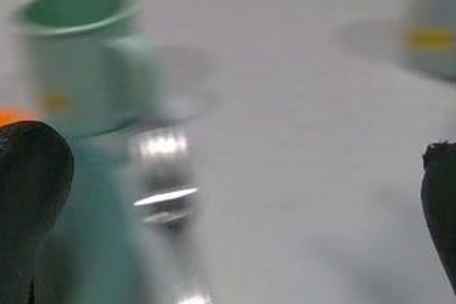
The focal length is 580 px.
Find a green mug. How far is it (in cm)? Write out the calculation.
Location: (91, 64)
Edge pixels: (29, 75), (148, 45)
Size in pixels = sqrt((148 - 29)^2 + (75 - 45)^2) = 123 px
Physical size ≈ 7.5 cm
Distance = focal length * physical size / size in pixels = 580 * 7.5 / 123 = 35.4 cm
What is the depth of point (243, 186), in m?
0.321
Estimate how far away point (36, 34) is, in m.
0.331
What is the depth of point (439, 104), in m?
0.379
